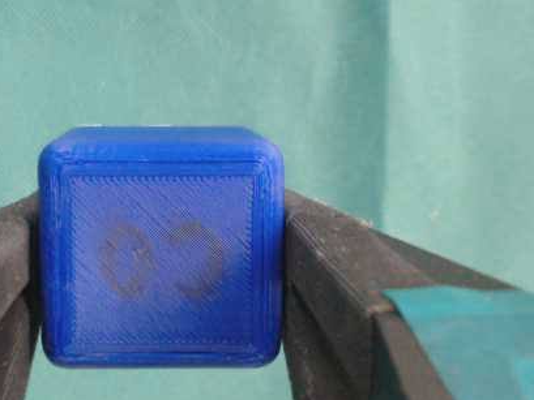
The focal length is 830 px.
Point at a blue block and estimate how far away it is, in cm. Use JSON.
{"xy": [159, 245], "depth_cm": 13.5}
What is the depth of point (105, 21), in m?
0.257
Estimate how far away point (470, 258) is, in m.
0.264
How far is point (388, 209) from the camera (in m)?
0.263
